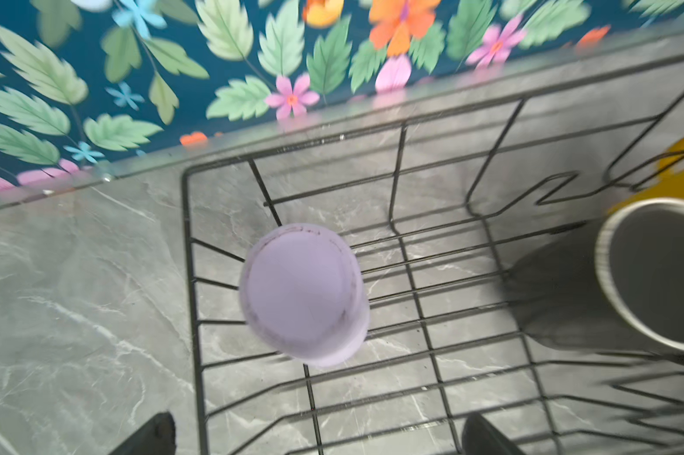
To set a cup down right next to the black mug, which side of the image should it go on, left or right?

Right

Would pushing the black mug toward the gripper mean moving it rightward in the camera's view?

No

